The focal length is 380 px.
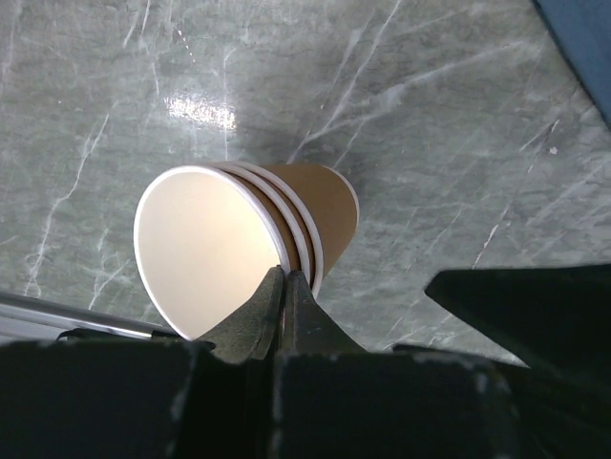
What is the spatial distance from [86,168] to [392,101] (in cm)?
23.5

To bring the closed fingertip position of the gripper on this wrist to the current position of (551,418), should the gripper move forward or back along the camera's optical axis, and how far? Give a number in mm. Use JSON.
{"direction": "back", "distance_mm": 59}

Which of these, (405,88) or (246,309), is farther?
(405,88)

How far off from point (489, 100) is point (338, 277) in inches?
6.98

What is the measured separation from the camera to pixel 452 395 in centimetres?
3.1

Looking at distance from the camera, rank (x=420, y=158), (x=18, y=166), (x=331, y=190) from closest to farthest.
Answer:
(x=331, y=190)
(x=420, y=158)
(x=18, y=166)

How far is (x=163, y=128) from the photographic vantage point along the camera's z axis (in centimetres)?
26.8

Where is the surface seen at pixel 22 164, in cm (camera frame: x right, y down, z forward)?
(-22.1, -5.2, 29.0)

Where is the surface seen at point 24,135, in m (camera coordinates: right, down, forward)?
(-0.210, -0.072, 0.277)

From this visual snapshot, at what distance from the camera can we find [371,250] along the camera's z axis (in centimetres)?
31.1

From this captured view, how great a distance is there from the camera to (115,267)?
0.338m

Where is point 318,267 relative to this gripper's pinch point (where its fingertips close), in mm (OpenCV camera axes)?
(12, -2, 18)

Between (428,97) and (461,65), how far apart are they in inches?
1.05

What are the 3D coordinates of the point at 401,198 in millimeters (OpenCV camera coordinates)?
(74, -26, 285)

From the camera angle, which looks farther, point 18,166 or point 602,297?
point 18,166

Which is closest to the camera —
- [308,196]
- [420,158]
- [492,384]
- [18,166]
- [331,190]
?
[492,384]

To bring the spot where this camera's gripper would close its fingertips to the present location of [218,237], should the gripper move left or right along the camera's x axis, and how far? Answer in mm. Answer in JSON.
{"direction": "left", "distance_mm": 40}

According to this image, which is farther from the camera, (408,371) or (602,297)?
(602,297)

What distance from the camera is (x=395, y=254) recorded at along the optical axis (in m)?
0.312

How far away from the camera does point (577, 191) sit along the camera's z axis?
0.274 metres

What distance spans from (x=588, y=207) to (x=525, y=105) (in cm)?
10.1

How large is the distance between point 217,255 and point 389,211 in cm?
14.7

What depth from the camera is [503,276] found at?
0.137 m

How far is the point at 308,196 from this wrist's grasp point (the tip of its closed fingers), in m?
0.044

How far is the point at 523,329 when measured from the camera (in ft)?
0.438

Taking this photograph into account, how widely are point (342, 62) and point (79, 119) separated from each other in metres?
0.191

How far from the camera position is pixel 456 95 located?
245 mm
